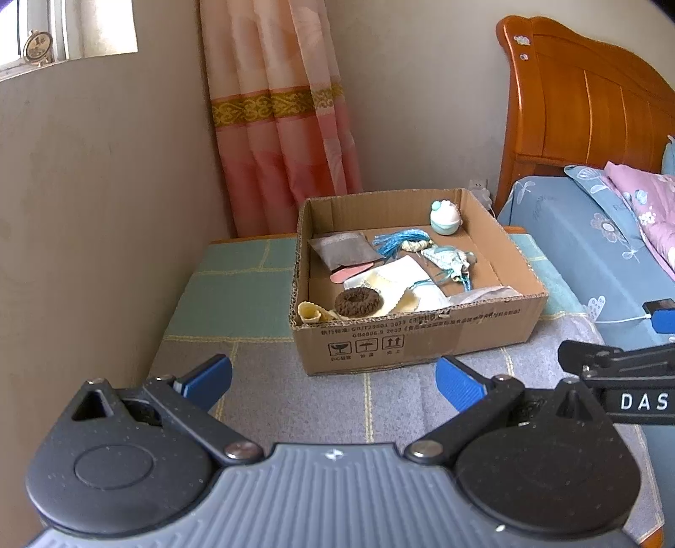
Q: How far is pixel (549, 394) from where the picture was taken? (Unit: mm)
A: Approximately 78 millimeters
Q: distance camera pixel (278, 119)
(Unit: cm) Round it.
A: Approximately 61 centimeters
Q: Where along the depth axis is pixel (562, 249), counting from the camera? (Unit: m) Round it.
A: Approximately 0.71 meters
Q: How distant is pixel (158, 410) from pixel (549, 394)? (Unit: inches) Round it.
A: Approximately 5 inches
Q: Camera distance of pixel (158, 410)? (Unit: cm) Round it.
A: Approximately 7 centimeters
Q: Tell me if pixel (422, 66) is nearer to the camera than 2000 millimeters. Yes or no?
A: Yes
